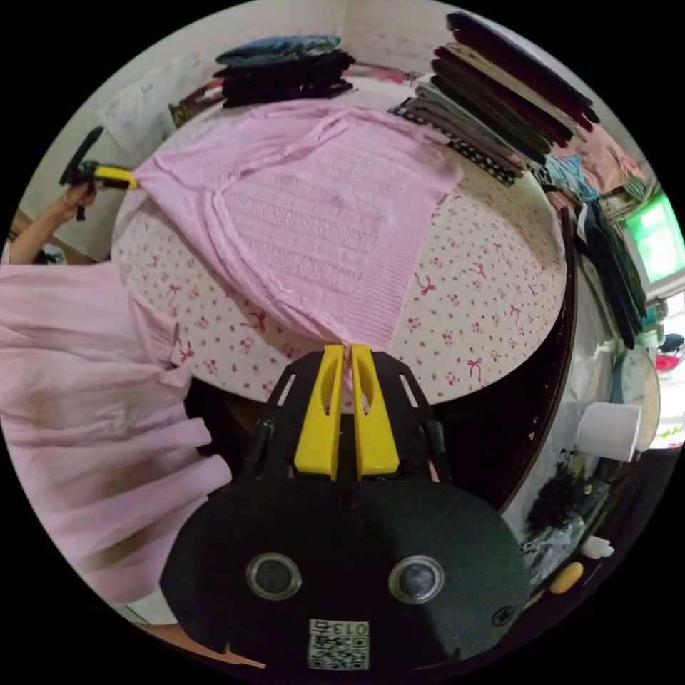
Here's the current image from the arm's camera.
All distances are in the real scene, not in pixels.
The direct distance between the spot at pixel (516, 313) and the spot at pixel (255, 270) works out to 39.3 centimetres.
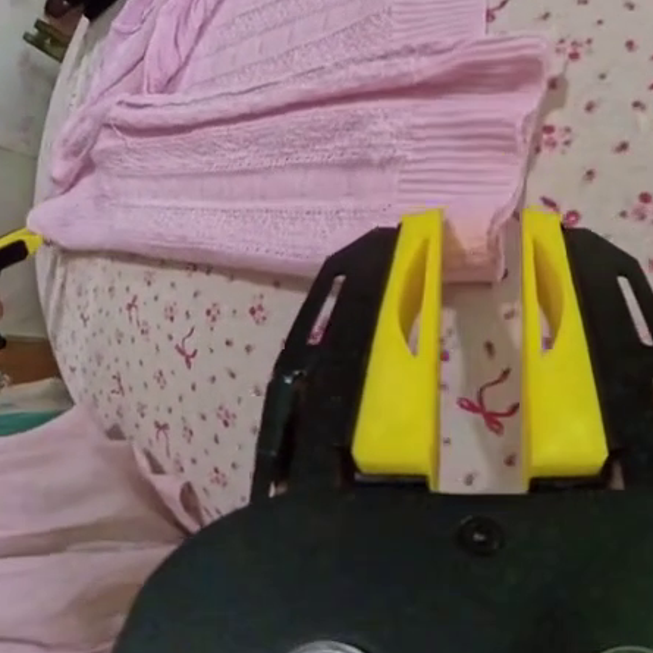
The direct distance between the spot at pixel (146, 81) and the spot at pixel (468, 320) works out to 42.9 centimetres.
